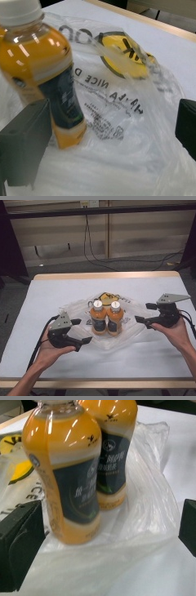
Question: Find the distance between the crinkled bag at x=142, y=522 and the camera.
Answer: 22.6cm

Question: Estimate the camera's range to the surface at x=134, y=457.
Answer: 32.3cm

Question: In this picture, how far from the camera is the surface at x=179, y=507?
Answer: 24.4cm

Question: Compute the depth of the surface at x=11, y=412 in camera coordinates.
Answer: 170.9cm

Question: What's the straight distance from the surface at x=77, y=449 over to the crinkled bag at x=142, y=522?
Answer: 14.1cm

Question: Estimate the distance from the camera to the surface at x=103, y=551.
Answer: 19.9cm

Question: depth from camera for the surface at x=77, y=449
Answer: 12.3cm

